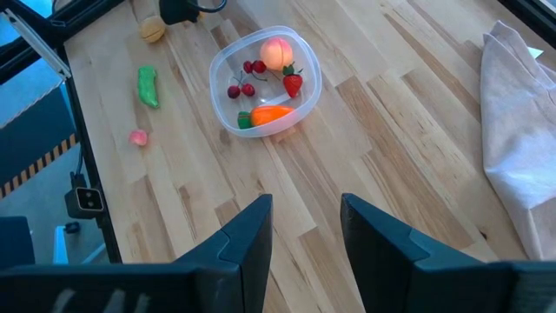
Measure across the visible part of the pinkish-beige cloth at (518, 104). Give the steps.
Real size ≈ 27.5 cm
Endpoints: (518, 33), (518, 236)
Apparent size = 236 − 33 = 203 px
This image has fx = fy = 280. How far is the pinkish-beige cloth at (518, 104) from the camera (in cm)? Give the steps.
Distance = focal length × real size / apparent size = 280 × 27.5 / 203 = 37.9 cm
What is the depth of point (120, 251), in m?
0.47
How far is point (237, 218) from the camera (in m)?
0.08
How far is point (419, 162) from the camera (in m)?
0.40
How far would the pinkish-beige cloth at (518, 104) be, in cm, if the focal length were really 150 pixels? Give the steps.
Distance = focal length × real size / apparent size = 150 × 27.5 / 203 = 20.3 cm
